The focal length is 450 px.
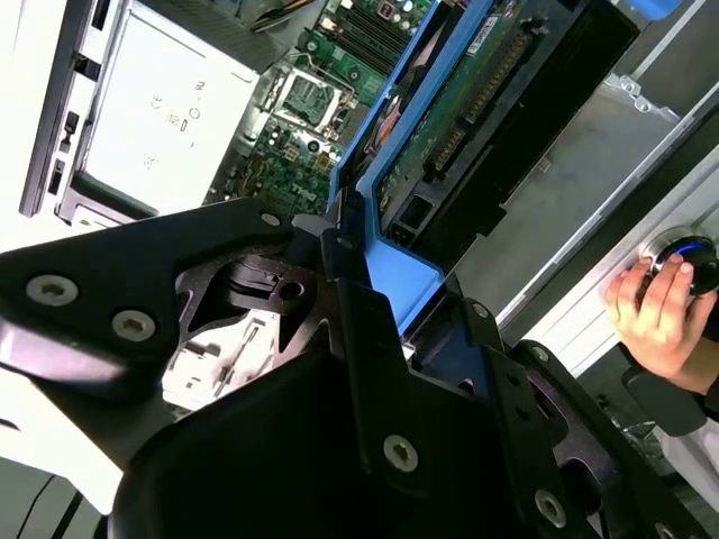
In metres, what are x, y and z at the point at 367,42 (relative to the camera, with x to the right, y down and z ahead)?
(0.008, -0.191, 0.375)

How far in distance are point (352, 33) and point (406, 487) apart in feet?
1.260

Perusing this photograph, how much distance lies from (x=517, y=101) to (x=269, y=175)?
34.5cm

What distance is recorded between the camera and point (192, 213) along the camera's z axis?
0.318 ft

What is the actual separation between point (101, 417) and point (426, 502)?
0.050 meters

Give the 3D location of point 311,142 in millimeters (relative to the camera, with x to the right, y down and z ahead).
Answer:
(-44, -118, 420)

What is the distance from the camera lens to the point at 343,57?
0.384 metres

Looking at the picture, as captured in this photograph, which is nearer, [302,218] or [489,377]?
[489,377]

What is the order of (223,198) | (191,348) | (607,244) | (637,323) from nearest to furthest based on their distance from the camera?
(607,244), (223,198), (637,323), (191,348)

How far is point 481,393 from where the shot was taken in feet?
0.315

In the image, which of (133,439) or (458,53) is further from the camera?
(458,53)

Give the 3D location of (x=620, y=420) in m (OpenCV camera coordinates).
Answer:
(1.060, 0.620, 1.776)

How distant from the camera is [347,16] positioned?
0.363m

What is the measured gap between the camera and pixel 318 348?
0.090 metres

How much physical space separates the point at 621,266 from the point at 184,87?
0.497m

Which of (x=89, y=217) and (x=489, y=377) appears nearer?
(x=489, y=377)

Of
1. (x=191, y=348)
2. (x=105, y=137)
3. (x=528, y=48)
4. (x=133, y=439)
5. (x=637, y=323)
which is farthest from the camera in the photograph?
(x=191, y=348)

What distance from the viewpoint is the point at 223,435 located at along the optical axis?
0.063 metres

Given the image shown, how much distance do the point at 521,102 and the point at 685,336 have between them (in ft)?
1.661

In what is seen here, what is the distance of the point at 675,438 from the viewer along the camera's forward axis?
3.351 ft

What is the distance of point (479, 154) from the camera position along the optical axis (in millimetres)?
130

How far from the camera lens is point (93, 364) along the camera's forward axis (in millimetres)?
62
